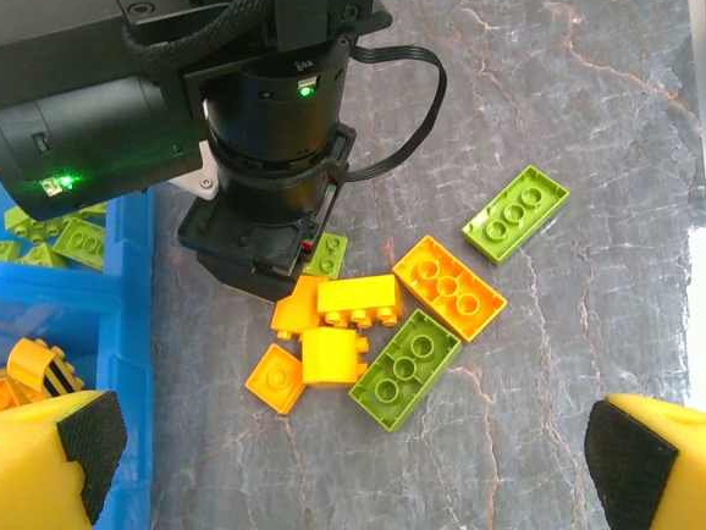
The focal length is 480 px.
Suppose the image were accidentally flipped top-to-bottom. On which side of centre would the orange lego at pixel x=459, y=286 then be, left or right?
Options: left | right
right
Should a centred tool travel away from or towards the left side of the frame to grab the orange lego at pixel x=459, y=286?
Options: away from | towards
away from
